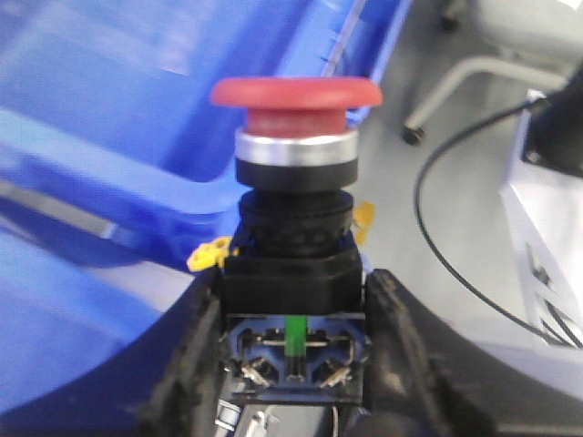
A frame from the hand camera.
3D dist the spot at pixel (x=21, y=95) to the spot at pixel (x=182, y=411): 0.390 metres
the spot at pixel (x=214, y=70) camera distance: 0.425 metres
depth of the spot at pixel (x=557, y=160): 0.407 metres
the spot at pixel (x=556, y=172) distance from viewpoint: 0.437 metres
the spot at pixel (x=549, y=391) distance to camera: 0.063 metres
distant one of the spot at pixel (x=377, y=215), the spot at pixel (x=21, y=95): the spot at pixel (x=377, y=215)
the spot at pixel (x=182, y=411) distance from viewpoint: 0.075 metres
